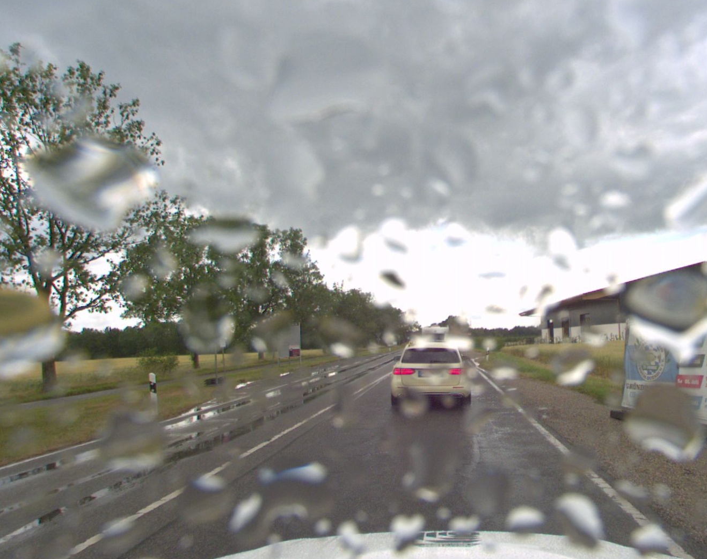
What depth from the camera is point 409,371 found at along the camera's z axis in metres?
10.8

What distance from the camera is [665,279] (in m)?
63.8

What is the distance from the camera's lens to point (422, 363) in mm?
10810

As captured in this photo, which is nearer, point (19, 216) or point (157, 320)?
point (19, 216)

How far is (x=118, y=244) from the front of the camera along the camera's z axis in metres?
22.5

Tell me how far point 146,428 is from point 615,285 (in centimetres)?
6562

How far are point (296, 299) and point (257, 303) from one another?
32.1 feet

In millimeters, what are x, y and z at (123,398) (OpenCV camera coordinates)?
(-7839, 4196, 19331)

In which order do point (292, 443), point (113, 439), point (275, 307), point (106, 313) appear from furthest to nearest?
point (275, 307) > point (106, 313) > point (113, 439) > point (292, 443)

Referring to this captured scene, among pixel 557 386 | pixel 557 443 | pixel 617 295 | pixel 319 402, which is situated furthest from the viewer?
pixel 617 295

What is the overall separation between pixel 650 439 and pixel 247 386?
55.5 ft

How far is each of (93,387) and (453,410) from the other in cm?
2016

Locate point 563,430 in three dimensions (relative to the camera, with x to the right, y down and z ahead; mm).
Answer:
(3570, 2504, 8142)

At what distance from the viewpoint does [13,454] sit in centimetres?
884

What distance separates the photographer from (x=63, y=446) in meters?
9.34

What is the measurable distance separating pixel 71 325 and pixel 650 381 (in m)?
24.6

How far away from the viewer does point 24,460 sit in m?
8.29

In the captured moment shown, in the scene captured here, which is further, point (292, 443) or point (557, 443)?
point (292, 443)

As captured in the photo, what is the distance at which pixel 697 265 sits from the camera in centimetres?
6350

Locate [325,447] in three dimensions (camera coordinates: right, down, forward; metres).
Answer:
(-0.36, 2.38, 7.39)

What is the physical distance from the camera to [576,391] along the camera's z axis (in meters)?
14.6

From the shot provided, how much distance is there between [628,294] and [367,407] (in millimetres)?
64148

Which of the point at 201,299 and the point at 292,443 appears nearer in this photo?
the point at 292,443
